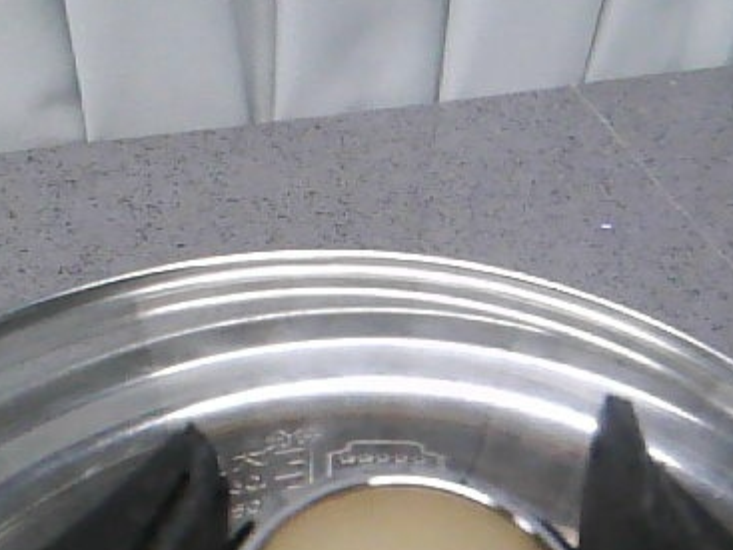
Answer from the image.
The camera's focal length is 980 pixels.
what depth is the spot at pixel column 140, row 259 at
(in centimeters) about 43.5 cm
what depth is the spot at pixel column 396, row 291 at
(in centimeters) about 20.2 cm
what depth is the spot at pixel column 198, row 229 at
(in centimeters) about 45.3 cm
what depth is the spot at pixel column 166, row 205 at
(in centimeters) about 46.4 cm
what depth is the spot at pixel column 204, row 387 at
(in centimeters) about 19.8 cm
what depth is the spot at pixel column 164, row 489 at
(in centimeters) about 10.2 cm
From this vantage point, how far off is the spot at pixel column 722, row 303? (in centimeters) about 43.5 cm
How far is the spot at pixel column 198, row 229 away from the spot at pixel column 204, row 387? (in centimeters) about 26.2 cm
